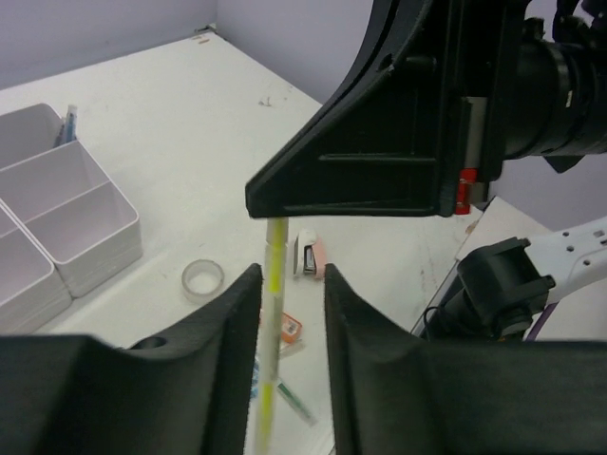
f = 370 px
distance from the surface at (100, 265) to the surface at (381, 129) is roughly 361 mm
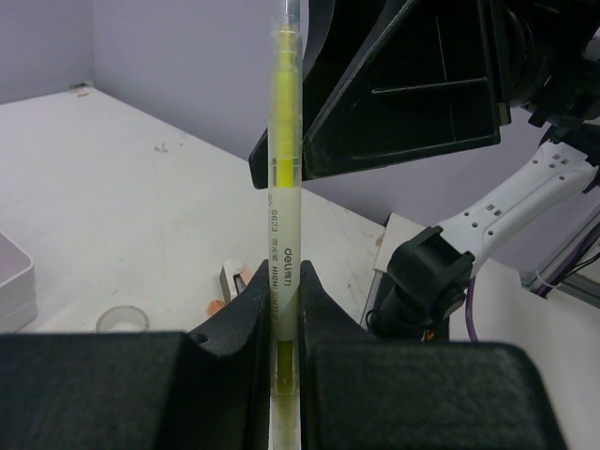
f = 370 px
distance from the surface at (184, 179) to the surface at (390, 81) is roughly 551 mm
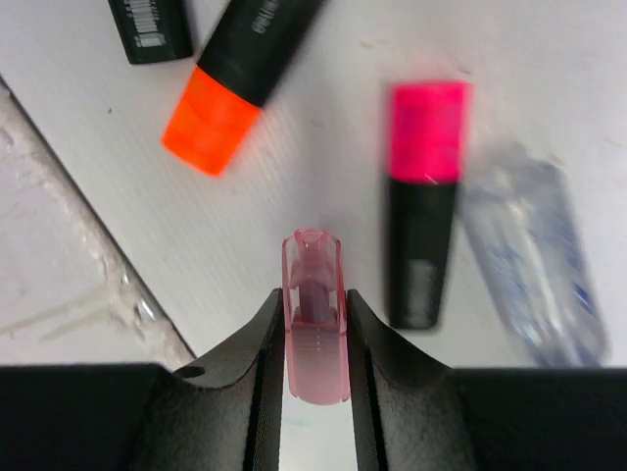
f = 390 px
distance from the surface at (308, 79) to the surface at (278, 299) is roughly 80 mm
